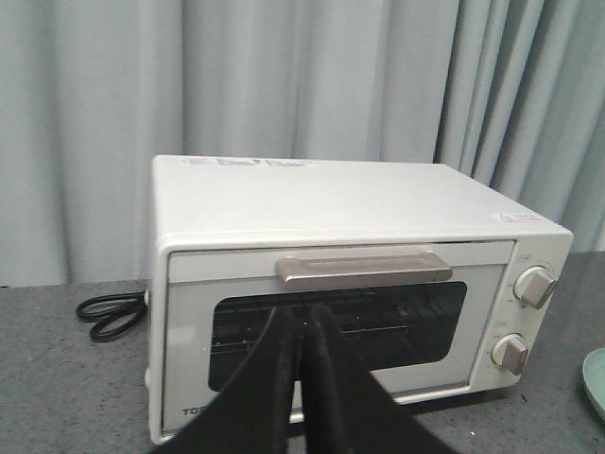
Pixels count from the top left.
the surface at <429, 81> camera depth: 68.4 centimetres
the surface at <432, 413> depth estimate: 47.0 centimetres
Euclidean distance the surface at <186, 96> to the surface at <561, 437>: 55.2 centimetres
Euclidean distance the surface at <94, 218> to the surface at <122, 111>: 14.5 centimetres
